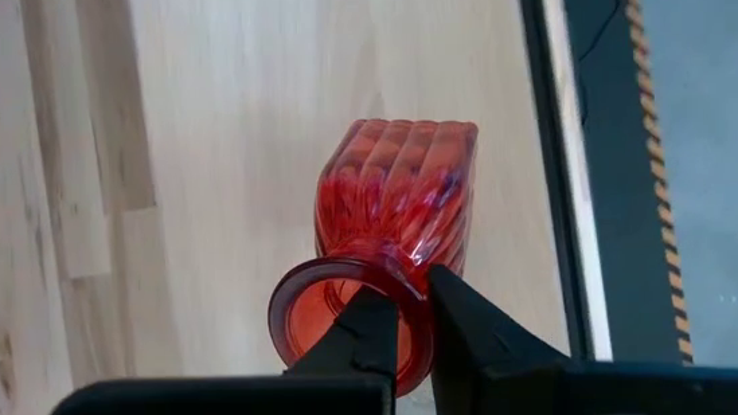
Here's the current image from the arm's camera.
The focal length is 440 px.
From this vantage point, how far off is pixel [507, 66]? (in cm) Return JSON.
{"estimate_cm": 22.3}
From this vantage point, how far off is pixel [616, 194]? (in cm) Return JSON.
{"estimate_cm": 119.8}
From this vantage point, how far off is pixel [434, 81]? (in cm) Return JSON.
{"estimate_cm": 22.2}
